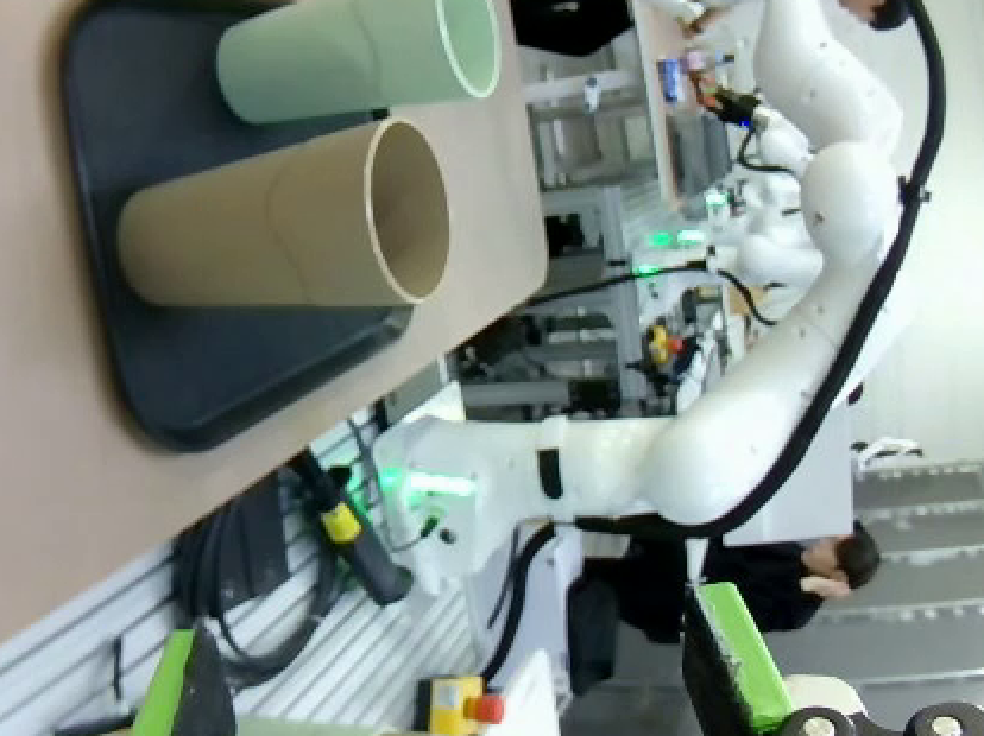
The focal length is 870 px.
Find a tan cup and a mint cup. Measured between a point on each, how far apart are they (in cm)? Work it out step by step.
Tan cup: at (329, 221), depth: about 36.0 cm
Mint cup: at (414, 36), depth: about 44.3 cm
Difference in the image plane: about 11.3 cm
Depth difference = 44.3 - 36.0 = 8.3 cm
Distance = sqrt(difference in the image plane^2 + depth difference^2) = sqrt(11.3^2 + 8.3^2) = 14.0 cm
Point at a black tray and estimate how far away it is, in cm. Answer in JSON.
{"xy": [203, 371], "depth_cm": 49.4}
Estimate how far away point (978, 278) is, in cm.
419.1
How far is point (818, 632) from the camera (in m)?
3.748
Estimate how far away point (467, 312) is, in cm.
83.8
